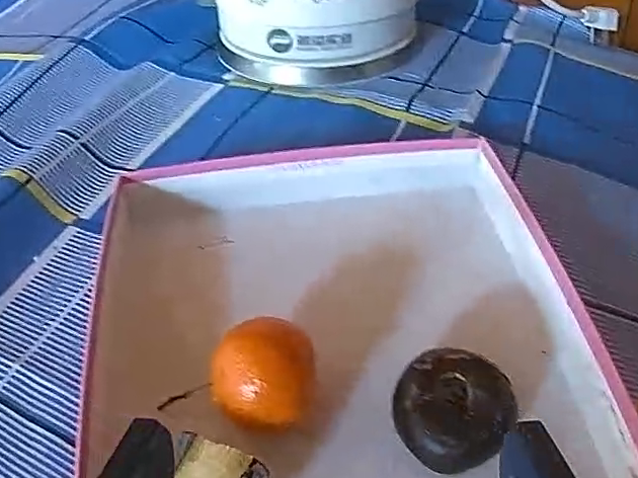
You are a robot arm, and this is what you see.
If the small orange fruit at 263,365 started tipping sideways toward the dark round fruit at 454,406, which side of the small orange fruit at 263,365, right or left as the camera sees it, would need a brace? right
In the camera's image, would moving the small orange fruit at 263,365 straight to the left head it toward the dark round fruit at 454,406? no
